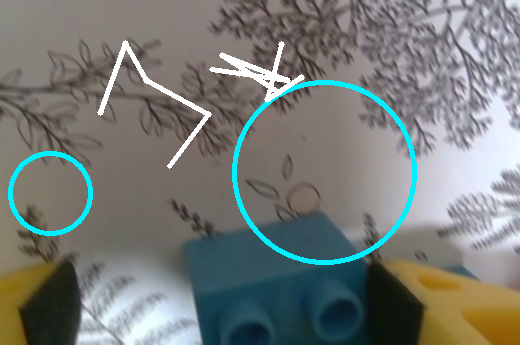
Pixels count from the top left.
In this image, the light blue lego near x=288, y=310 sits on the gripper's right.
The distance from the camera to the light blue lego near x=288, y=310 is 0.084 m.
